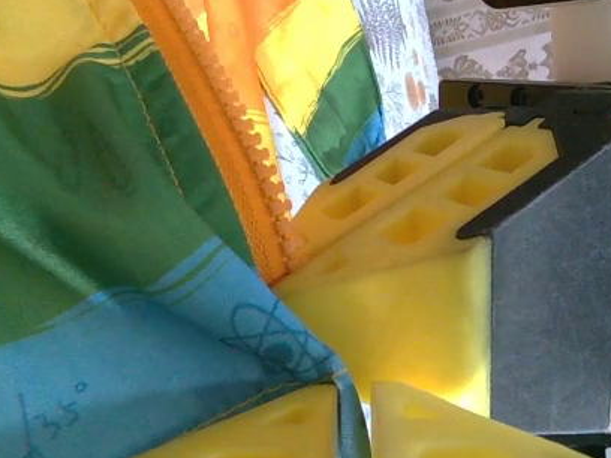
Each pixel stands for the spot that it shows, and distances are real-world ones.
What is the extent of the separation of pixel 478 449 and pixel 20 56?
0.302 ft

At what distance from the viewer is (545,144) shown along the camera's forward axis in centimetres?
10.3

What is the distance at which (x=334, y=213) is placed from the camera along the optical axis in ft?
0.39

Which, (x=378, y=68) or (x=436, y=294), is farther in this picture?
(x=378, y=68)

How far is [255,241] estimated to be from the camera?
10.3cm

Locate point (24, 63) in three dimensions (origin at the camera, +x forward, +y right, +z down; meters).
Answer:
(0.098, -0.046, -0.027)

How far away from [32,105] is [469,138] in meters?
0.08

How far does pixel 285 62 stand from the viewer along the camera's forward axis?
34.8 centimetres

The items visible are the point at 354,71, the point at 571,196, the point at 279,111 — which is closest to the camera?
the point at 571,196

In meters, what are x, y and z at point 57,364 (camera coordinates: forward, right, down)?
(0.087, -0.035, 0.019)

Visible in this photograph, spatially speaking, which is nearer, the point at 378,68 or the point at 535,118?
the point at 535,118

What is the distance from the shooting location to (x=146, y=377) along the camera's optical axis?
0.289 ft

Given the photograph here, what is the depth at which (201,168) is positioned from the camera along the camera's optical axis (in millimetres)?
98

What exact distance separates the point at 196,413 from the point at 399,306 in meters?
0.03

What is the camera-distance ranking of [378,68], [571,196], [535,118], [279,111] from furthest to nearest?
[378,68]
[279,111]
[535,118]
[571,196]

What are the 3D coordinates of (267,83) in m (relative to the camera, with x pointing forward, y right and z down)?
(0.327, -0.021, -0.082)

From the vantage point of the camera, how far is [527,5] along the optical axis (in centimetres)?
12.9

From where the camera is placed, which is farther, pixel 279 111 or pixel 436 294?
pixel 279 111

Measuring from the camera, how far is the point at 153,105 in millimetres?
99

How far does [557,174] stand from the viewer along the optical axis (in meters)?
0.09
